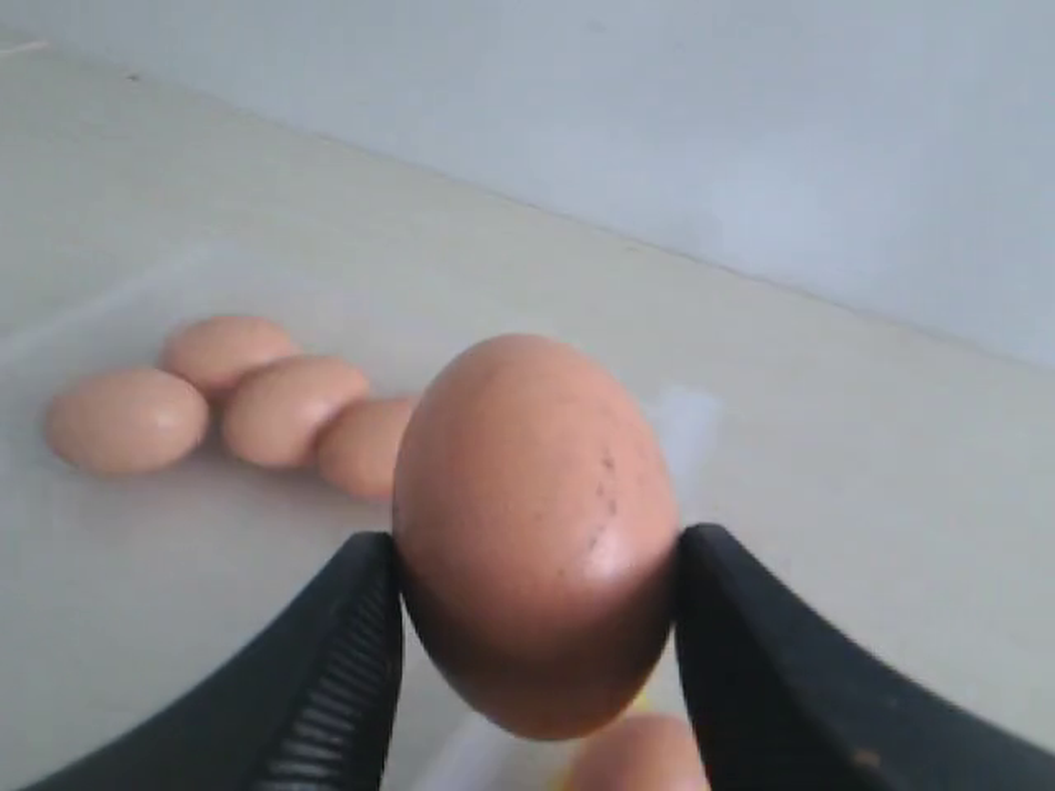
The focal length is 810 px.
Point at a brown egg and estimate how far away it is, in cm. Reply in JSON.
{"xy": [536, 511], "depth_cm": 9.8}
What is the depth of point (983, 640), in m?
0.298
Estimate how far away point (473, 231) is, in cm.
51.2
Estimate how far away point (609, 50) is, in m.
0.453
